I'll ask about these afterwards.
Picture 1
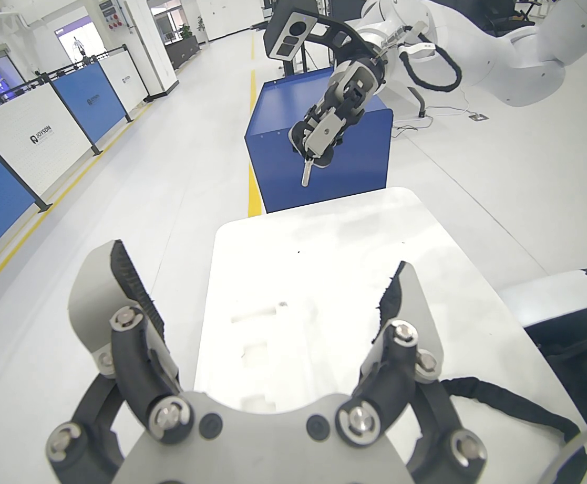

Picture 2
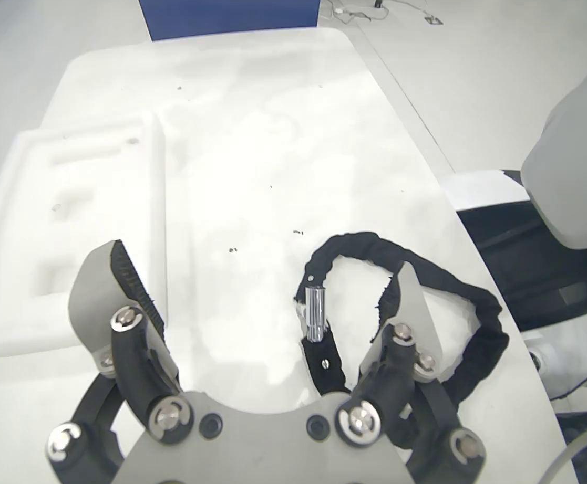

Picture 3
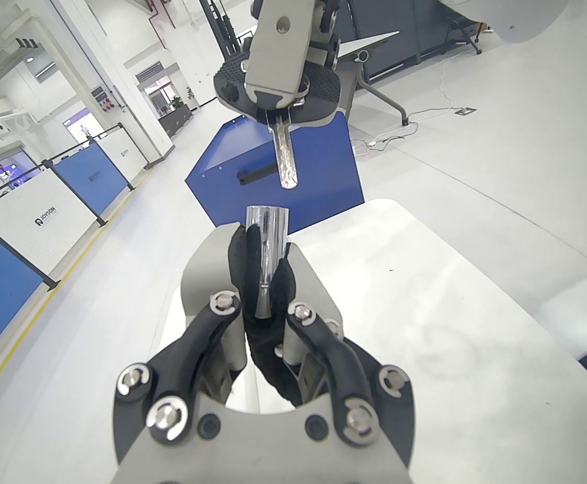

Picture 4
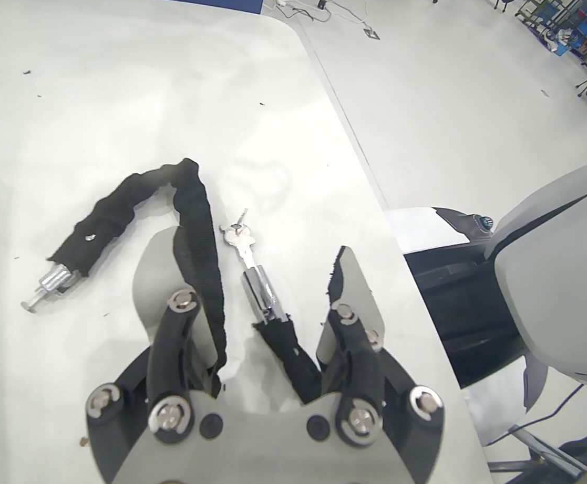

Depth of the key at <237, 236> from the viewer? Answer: 8.4 inches
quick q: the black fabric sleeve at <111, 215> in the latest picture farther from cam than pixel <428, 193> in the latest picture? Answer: no
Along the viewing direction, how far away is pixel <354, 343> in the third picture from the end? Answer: 9.8 inches
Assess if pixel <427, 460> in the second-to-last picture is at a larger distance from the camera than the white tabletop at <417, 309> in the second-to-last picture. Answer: no
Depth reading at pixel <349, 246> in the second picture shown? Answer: 11.1 inches
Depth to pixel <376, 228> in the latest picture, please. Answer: 11.1 inches
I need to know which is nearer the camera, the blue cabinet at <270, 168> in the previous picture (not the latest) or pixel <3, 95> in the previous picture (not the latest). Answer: the blue cabinet at <270, 168> in the previous picture (not the latest)
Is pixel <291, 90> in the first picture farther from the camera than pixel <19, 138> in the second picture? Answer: yes
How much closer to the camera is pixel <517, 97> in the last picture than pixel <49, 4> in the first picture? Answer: 46.1 inches
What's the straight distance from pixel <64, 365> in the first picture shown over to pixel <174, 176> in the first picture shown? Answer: 74.9 inches
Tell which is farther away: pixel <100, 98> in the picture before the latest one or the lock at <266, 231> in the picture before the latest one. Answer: pixel <100, 98> in the picture before the latest one
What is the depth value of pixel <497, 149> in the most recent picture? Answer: 76.9 inches
